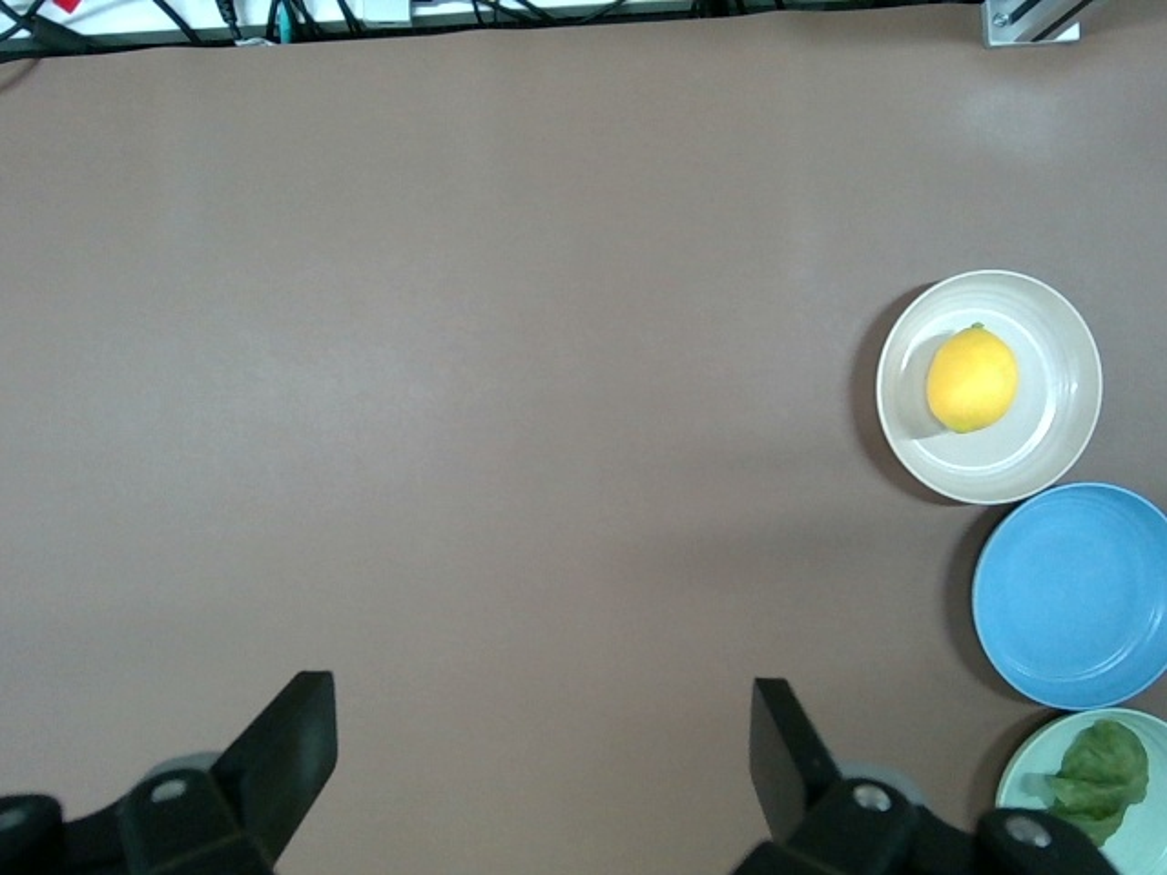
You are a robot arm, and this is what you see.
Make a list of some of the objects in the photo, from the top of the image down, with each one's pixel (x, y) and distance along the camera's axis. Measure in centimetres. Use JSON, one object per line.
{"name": "yellow lemon", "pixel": [972, 380], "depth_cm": 54.8}
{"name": "white plate", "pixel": [1053, 418], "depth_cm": 60.9}
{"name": "blue plate", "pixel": [1069, 595], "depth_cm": 62.0}
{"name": "green leafy vegetable", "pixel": [1104, 772], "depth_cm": 60.8}

